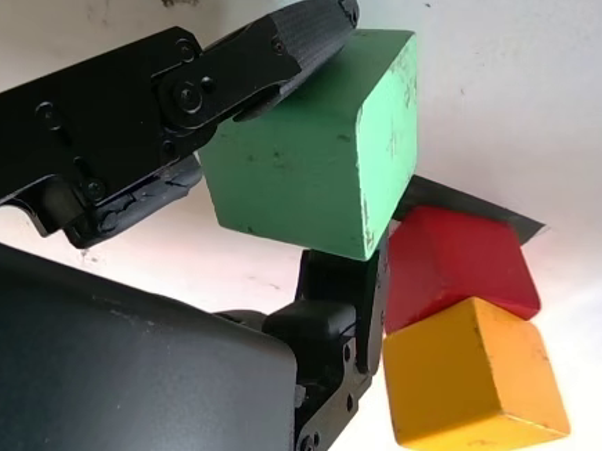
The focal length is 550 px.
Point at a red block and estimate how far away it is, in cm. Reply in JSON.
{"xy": [453, 258], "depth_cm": 22.3}
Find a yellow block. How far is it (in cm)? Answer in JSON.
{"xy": [471, 382], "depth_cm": 19.5}
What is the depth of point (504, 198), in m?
0.243
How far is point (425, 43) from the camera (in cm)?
18.4
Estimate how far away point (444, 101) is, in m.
0.202
